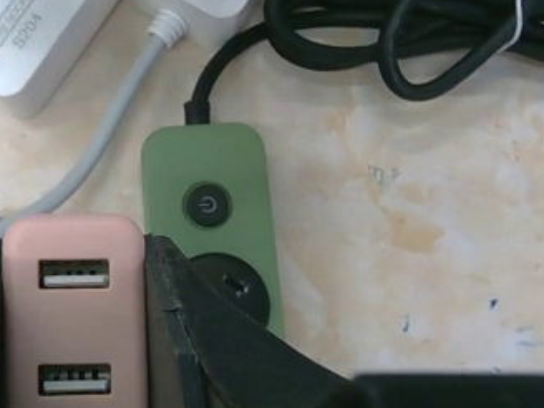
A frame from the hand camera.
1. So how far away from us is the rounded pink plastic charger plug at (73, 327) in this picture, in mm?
119 mm
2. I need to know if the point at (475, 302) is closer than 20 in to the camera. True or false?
True
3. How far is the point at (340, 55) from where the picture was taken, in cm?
28.8 cm
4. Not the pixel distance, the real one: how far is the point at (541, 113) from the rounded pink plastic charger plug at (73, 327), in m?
0.249 m
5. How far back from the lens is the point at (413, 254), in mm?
298 mm
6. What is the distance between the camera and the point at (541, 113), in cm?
31.7 cm
